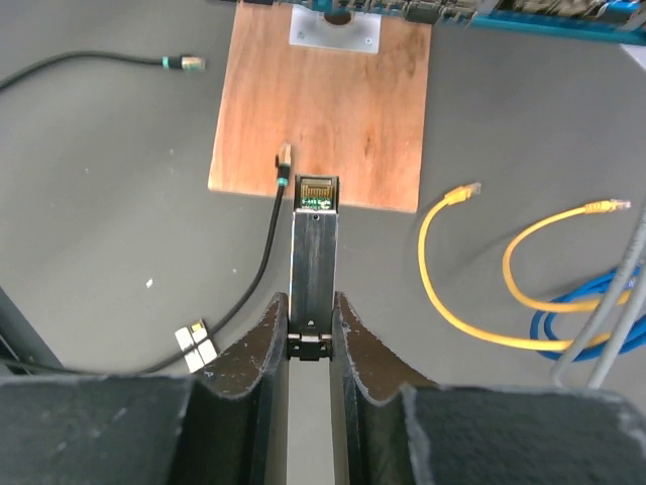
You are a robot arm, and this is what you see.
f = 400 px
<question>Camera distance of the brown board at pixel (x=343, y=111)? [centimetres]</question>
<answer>Roughly 42.8 centimetres.</answer>
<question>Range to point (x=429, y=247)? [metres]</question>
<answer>Roughly 0.421 metres.</answer>
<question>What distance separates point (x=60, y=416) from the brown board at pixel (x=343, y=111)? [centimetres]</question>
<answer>Roughly 42.8 centimetres.</answer>
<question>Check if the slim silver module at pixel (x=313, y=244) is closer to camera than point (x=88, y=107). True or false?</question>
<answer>True.</answer>
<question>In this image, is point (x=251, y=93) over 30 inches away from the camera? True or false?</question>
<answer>False.</answer>
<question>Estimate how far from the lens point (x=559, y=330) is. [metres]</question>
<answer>Roughly 0.413 metres.</answer>
